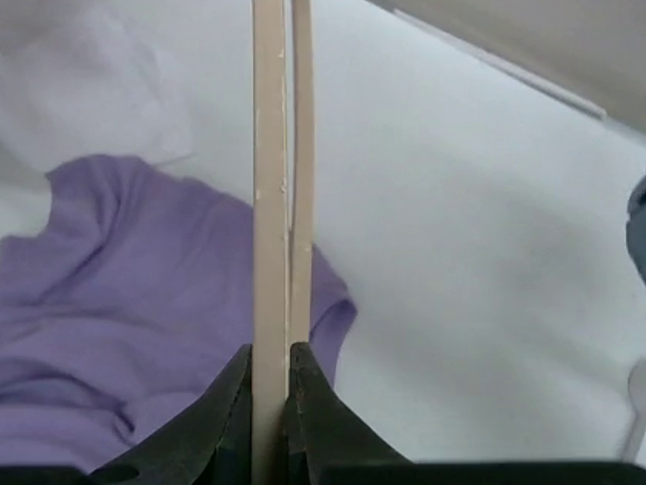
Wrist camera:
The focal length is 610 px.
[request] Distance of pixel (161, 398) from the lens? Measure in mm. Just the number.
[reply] 407
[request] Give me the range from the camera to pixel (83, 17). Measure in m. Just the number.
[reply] 0.603
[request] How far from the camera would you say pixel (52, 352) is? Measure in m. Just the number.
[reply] 0.403
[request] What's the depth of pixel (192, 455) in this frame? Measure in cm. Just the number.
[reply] 7.9
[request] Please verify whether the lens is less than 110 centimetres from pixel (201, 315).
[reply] Yes.
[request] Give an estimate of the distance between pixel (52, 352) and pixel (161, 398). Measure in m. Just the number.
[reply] 0.081
